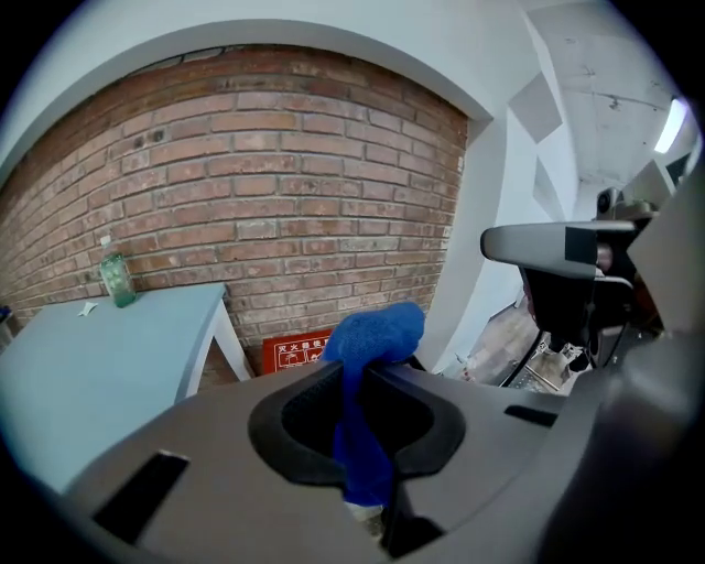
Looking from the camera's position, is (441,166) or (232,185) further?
(441,166)

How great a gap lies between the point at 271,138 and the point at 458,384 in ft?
1.867

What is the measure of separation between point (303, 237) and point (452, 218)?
0.676 metres

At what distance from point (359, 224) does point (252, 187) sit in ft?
1.120

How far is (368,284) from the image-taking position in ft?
2.199

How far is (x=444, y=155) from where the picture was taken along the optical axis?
1.755 feet

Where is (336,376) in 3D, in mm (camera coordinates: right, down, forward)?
(-9, 55, 88)

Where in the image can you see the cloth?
[373,333]

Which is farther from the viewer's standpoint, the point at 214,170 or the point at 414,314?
the point at 214,170

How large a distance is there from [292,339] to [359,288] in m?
0.320

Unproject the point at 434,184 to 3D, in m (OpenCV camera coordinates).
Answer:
(0.330, -0.389, 0.578)

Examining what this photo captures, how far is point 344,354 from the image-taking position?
9.6cm

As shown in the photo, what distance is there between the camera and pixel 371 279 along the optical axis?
2.181 ft

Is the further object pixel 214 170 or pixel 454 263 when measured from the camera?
pixel 454 263

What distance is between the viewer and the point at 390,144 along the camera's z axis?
452 millimetres

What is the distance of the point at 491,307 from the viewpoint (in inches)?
34.06

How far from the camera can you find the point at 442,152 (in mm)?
525

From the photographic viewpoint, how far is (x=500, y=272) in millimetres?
710
